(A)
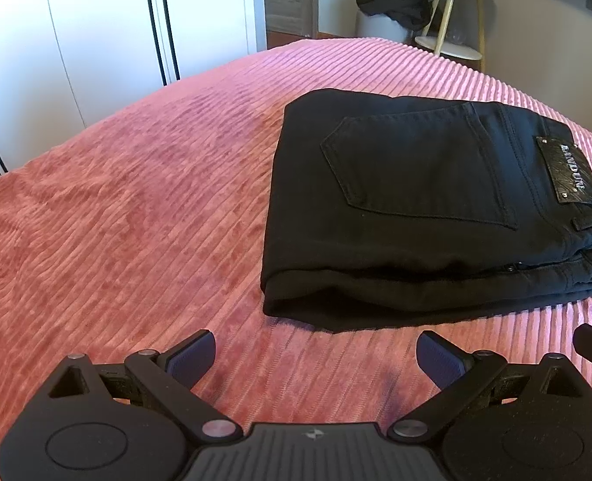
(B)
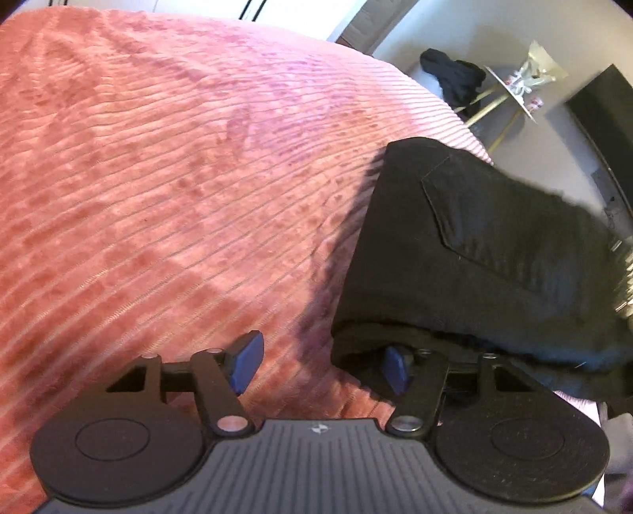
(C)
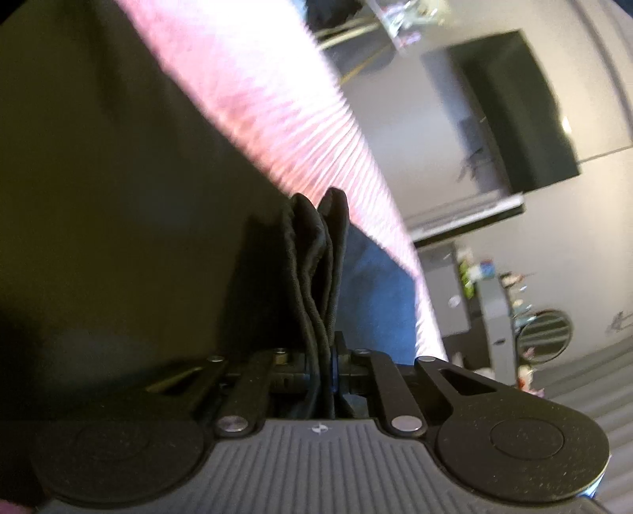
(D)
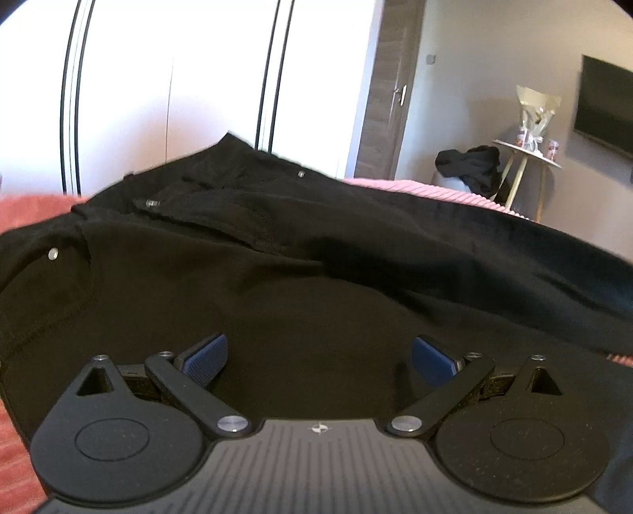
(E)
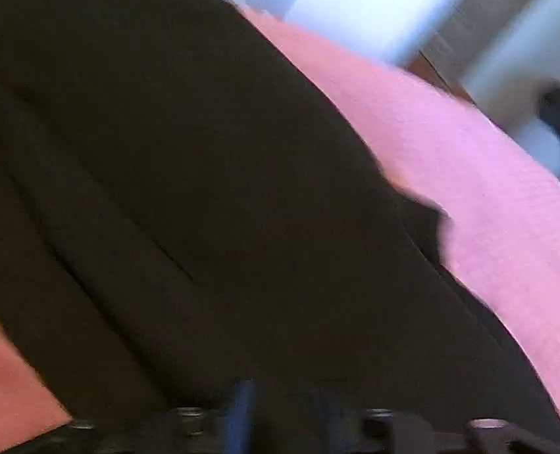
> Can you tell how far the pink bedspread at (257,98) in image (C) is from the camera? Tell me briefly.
Somewhere near 0.242 m.
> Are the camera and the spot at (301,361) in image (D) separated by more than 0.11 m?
Yep.
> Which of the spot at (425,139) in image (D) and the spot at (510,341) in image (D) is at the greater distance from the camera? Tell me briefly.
I'd go with the spot at (425,139) in image (D).
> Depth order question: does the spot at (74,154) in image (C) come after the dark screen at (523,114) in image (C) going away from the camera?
Nope.
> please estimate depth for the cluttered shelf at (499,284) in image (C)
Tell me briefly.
It's about 1.635 m away.
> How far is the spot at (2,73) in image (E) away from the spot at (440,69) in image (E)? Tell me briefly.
3.042 m or so.
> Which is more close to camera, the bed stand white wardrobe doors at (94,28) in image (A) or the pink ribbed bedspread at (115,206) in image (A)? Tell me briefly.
Going with the pink ribbed bedspread.
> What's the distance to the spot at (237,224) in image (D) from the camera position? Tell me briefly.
Roughly 0.236 m from the viewpoint.
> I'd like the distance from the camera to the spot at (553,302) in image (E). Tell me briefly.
Approximately 0.473 m.
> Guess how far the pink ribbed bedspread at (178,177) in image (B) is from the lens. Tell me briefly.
0.185 m or so.
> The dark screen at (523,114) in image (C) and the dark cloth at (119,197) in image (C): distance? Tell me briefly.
Somewhere around 1.974 m.
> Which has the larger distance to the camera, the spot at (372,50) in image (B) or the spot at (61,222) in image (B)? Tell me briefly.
It's the spot at (372,50) in image (B).
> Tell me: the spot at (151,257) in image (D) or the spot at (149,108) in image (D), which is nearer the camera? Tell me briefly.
Pretty sure it's the spot at (151,257) in image (D).
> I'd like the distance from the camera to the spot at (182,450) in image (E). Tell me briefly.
The spot at (182,450) in image (E) sits about 0.086 m away.
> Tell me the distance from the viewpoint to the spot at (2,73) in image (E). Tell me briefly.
0.227 m, roughly.
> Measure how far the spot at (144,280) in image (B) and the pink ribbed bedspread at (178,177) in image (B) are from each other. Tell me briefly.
Around 0.079 m, point to point.
